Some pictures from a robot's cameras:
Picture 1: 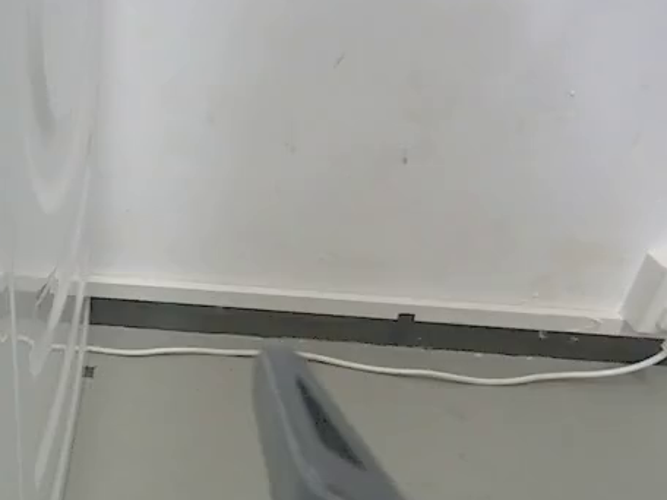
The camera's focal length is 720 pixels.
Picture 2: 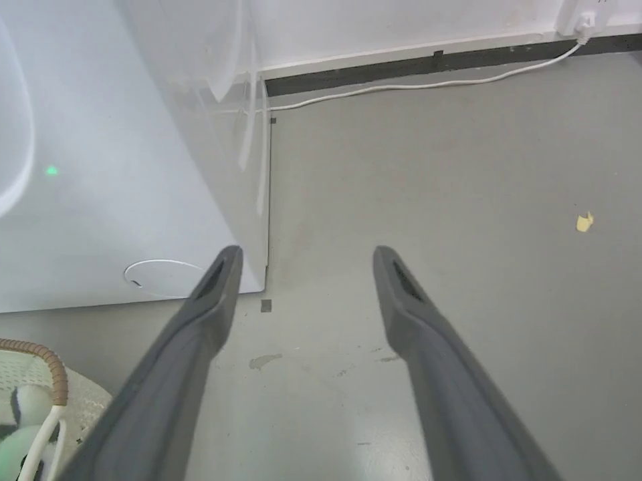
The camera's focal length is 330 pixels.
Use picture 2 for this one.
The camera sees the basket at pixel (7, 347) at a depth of 0.315 metres.
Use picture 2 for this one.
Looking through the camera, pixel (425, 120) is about 0.684 metres away.
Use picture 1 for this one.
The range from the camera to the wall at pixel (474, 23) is 0.806 metres.
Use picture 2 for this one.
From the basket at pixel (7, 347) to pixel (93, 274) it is 0.114 metres.
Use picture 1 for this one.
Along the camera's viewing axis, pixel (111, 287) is 0.874 metres out.
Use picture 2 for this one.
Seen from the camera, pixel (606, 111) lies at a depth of 0.656 metres.
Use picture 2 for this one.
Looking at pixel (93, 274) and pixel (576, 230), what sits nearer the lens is pixel (93, 274).
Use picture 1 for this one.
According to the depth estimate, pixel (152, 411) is 0.786 metres from the camera.
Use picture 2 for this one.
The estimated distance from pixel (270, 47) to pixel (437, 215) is 0.506 metres.
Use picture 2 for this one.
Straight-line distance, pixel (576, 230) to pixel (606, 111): 0.321 metres.
